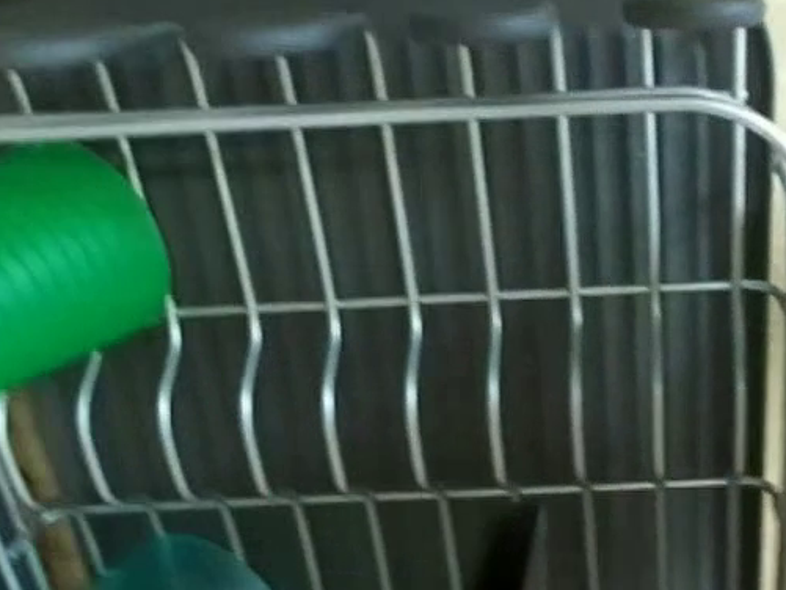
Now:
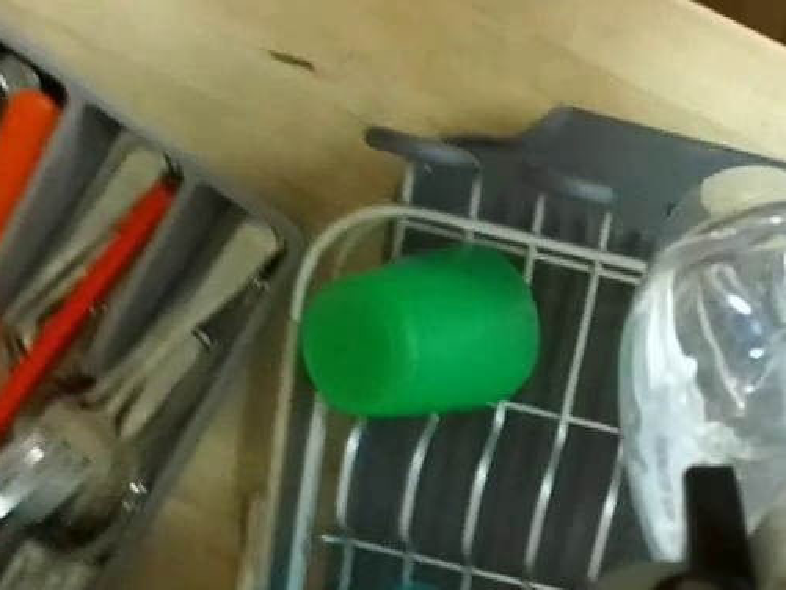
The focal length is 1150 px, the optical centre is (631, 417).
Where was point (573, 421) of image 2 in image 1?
[266, 310]
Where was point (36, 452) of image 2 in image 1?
out of view
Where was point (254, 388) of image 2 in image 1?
out of view
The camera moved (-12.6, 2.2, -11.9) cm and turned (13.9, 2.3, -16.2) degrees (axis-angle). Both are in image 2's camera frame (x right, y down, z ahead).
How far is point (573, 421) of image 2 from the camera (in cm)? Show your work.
In image 1: (266, 310)
Lens distortion: small
With the camera's turn undone = (266, 310) rotated by (-13.9, -2.3, 16.2) degrees = (222, 481)
Shift in x = 222 - 573 = -351 px
Pixels from centre = 222 - 631 = -409 px
Depth = (focal length · move right - pixels from centre · move ahead) / shift = (1150 · (-12.6) - (-409) · (-11.9)) / (-351) = (-14490 - 4867.1) / (-351) = -19357.1 / (-351) = 55.1 cm
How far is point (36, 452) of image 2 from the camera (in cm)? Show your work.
In image 1: out of view, so can't triangulate
Depth ≈ 59.0 cm
